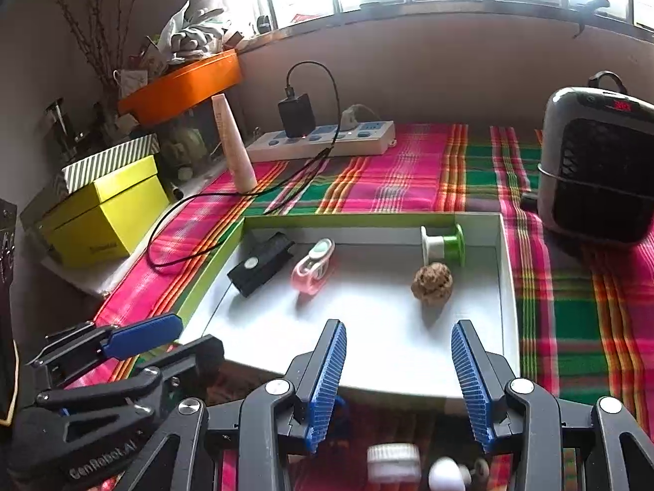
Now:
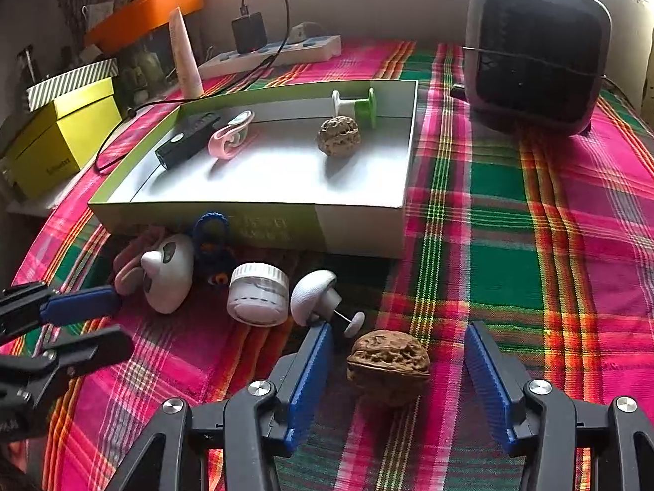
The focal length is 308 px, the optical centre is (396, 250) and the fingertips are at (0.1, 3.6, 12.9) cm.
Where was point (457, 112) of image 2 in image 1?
[532, 232]
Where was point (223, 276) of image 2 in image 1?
[345, 443]
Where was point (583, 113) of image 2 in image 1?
[647, 228]
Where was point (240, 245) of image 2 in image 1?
[356, 410]
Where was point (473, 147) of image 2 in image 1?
[553, 280]
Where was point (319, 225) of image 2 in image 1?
[444, 407]
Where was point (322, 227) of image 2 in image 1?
[446, 408]
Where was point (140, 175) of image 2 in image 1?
[213, 296]
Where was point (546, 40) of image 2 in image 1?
[620, 166]
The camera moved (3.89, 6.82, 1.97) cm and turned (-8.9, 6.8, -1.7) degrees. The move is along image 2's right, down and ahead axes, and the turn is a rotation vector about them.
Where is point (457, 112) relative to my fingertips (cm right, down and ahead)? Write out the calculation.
In image 1: (532, 232)
Lens distortion: too large to triangulate
Depth by eye ≈ 24.9 cm
Right of the camera ≈ 5.4 cm
Down from the camera ≈ -12.3 cm
From the fingertips = (right, down, depth) − fingertips = (5.4, -12.3, 24.9) − (0.1, 3.6, 12.9) = (5.3, -15.9, 12.0) cm
Between the fingers? no
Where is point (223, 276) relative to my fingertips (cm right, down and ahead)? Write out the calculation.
In image 1: (345, 443)
Lens distortion: too large to triangulate
Depth by eye ≈ 13.5 cm
Right of the camera ≈ -8.5 cm
Down from the camera ≈ 1.3 cm
From the fingertips = (right, down, depth) − fingertips = (-8.5, 1.3, 13.5) − (0.1, 3.6, 12.9) = (-8.6, -2.3, 0.6) cm
Between the fingers? no
